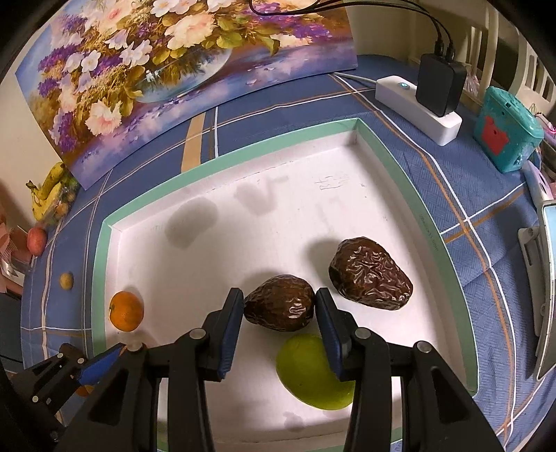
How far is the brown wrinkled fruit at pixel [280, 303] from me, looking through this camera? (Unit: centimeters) 11.0 cm or so.
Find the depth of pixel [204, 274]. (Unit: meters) Pixel [204, 274] sits about 0.161 m away.
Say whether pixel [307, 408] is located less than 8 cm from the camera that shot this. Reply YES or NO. NO
